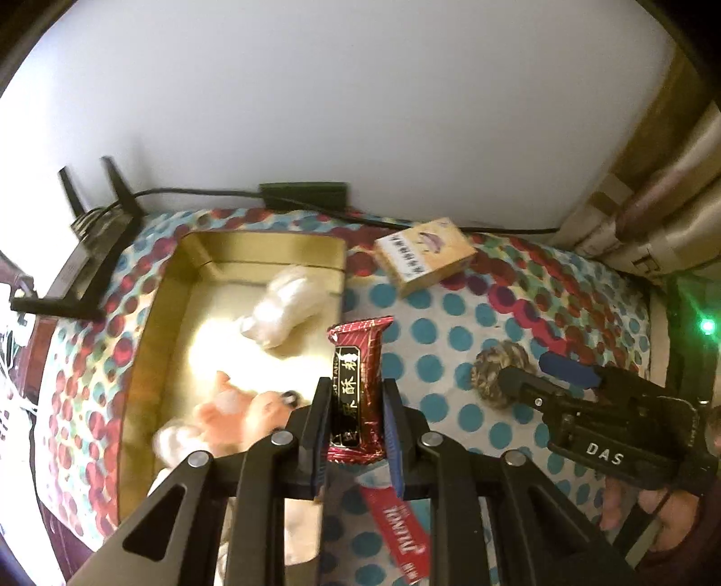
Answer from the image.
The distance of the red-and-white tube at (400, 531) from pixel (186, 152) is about 40.7cm.
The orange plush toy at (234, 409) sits 15.7cm from the camera.
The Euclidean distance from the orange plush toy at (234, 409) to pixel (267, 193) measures 23.2cm.
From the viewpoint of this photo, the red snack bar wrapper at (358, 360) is 11.2cm away.
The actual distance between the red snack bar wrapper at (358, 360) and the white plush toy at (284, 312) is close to 10.2cm.
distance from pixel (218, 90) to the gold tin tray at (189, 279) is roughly 18.5cm
